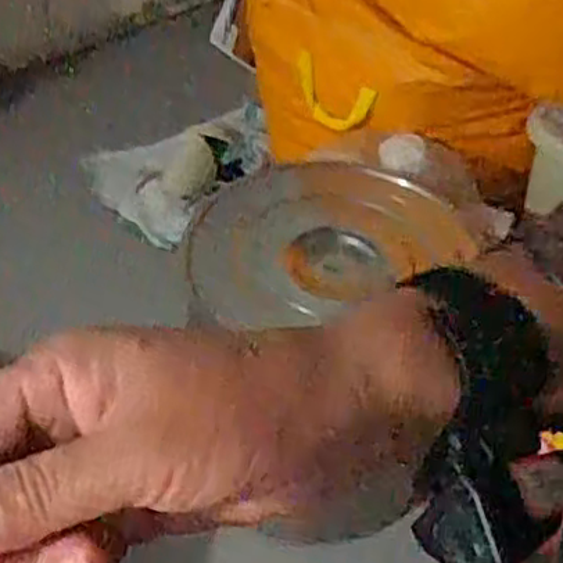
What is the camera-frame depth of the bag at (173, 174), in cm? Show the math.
Edge pixels: (91, 190), (265, 132)
Physical size across the line of sight ≈ 41.0 cm
Apparent size = sqrt((265 - 91)^2 + (190 - 132)^2) = 183 px
Focal length ≈ 870 px
Depth = focal length * physical size / apparent size = 870 * 41.0 / 183 = 194.9 cm
